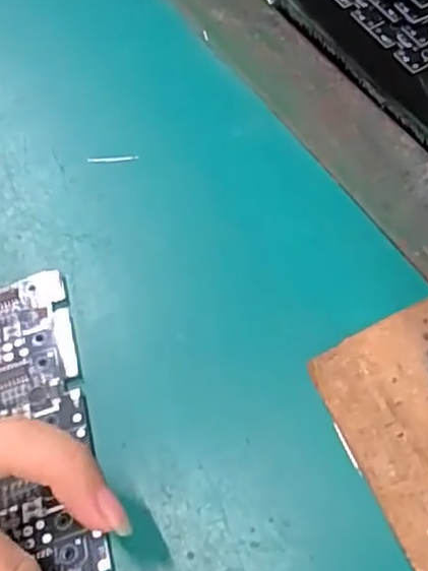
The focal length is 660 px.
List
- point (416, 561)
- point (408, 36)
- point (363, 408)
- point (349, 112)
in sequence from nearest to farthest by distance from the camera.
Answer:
point (416, 561) → point (363, 408) → point (408, 36) → point (349, 112)

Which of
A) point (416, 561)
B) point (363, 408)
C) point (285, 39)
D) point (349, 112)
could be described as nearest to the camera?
point (416, 561)

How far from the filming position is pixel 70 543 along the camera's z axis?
0.200m

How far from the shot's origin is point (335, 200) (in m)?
0.248

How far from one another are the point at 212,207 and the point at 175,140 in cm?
3.6

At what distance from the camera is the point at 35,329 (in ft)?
0.773

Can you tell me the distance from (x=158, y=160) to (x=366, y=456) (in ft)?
0.458

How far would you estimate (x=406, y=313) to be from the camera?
0.716 ft

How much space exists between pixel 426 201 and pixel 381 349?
0.214ft

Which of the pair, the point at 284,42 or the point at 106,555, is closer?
the point at 106,555

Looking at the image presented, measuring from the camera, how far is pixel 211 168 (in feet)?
0.857

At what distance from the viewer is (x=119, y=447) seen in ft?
0.706

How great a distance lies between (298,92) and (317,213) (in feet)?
0.210

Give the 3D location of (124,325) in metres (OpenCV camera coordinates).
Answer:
(-0.030, 0.013, 0.238)

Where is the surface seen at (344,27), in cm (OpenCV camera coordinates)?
(6.2, -12.3, 29.8)

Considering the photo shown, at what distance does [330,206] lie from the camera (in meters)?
0.248

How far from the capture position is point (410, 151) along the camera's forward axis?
0.255 meters

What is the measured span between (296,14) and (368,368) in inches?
7.72

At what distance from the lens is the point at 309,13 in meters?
0.313

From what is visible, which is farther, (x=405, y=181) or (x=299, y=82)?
(x=299, y=82)

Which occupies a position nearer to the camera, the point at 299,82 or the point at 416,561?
the point at 416,561

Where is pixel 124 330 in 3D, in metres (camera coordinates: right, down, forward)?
(-0.030, 0.015, 0.237)

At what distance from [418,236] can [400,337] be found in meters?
0.043
